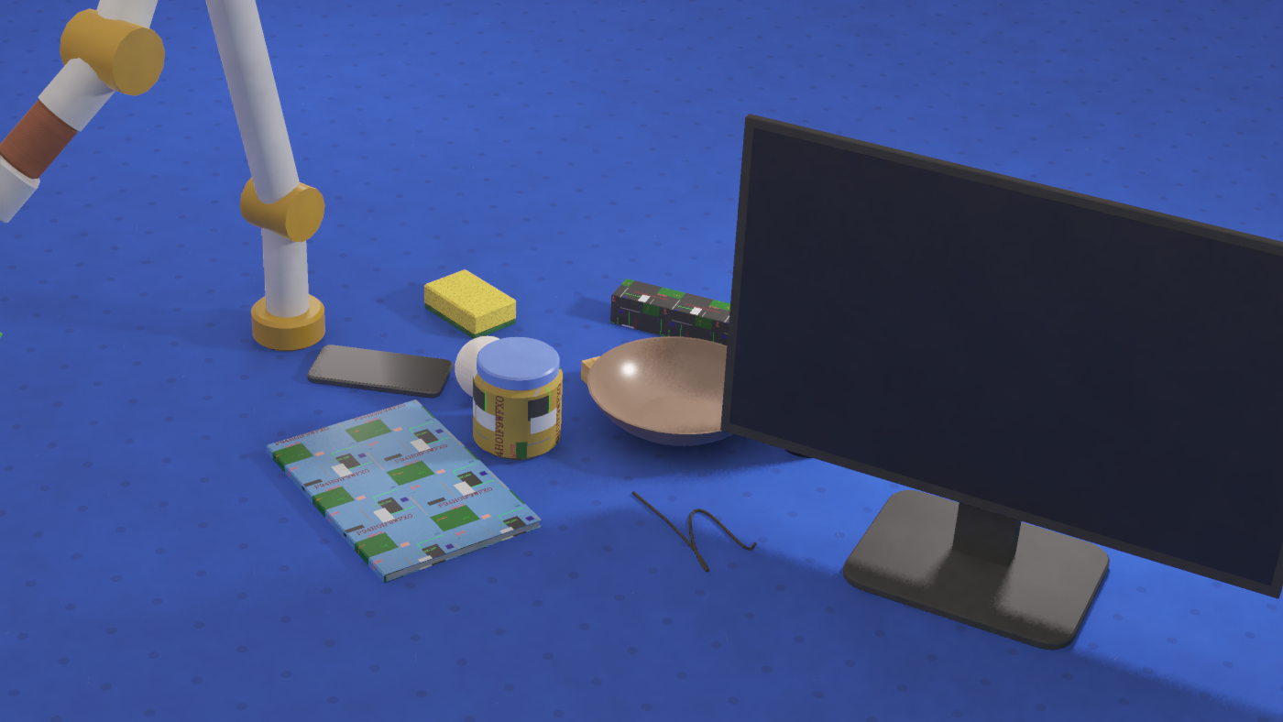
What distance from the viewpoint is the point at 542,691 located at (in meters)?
1.718

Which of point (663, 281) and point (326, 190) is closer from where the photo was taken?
point (663, 281)

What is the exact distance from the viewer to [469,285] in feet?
7.389

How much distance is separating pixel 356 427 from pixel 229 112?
0.807 m

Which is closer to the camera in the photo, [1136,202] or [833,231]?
[833,231]

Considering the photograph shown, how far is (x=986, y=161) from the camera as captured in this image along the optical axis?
8.740ft

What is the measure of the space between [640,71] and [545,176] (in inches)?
14.51

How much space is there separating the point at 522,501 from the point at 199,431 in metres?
0.351

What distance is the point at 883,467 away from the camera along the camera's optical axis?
1.882 metres

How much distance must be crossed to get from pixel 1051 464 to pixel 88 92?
89.9 cm

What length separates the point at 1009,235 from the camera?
1714mm

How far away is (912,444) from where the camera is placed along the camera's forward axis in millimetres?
1856

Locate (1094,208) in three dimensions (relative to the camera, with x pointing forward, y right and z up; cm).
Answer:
(166.8, 37.5, 12.6)

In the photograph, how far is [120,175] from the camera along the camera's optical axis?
2.513 metres

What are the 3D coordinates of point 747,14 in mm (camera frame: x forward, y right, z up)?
(3076, 161, 529)

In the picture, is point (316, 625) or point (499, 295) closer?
point (316, 625)

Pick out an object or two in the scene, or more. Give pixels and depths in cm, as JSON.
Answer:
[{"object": "phone", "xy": [380, 371], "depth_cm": 213.1}, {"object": "sponge", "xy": [470, 304], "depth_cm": 221.5}]

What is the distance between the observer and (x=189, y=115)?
2.671 meters
